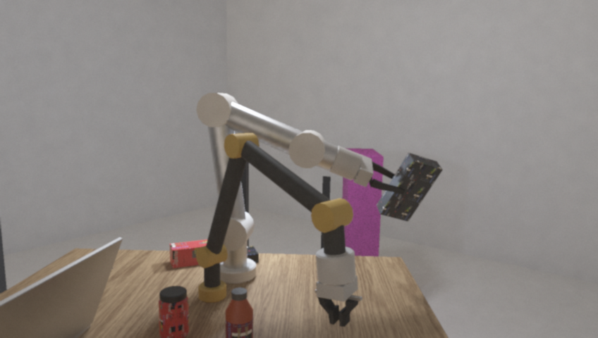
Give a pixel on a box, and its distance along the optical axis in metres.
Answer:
[414, 185], 1.107 metres

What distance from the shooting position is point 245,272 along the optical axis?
117.1cm

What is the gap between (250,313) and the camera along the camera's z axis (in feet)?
2.671

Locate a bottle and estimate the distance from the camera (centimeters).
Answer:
[239,315], 80.0 centimeters

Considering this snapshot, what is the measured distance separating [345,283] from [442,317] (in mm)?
1955

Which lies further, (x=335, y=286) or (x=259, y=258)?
(x=259, y=258)

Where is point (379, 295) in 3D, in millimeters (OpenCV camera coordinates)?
(211, 334, 1112)

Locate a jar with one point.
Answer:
(173, 313)

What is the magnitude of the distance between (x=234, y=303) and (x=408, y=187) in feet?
1.810

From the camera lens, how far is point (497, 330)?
7.591 ft

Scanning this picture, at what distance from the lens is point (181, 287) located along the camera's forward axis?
2.974 ft

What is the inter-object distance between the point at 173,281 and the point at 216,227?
0.930ft

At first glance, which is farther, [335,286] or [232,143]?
[232,143]

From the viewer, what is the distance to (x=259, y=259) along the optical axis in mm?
1352

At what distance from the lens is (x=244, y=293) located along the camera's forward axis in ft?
2.658

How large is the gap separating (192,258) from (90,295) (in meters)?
0.436

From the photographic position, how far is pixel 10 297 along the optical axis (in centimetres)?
61.4

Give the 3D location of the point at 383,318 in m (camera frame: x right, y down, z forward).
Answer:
(0.198, 0.353, 0.991)

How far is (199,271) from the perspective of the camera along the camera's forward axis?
4.095 ft
